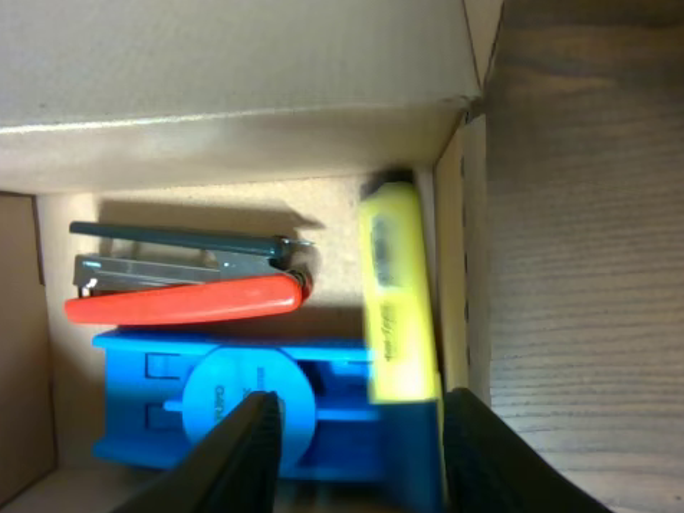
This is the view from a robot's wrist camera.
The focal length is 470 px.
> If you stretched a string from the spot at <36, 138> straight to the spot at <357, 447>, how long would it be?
around 5.7 in
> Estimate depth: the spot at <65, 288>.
around 8.7 in
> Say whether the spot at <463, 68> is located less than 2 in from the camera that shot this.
no
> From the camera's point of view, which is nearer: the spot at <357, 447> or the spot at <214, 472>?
the spot at <214, 472>
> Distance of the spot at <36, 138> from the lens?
around 4.8 in
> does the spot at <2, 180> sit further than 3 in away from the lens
yes
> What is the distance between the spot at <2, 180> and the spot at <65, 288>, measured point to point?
around 2.4 in
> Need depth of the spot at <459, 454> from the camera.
around 3.2 in
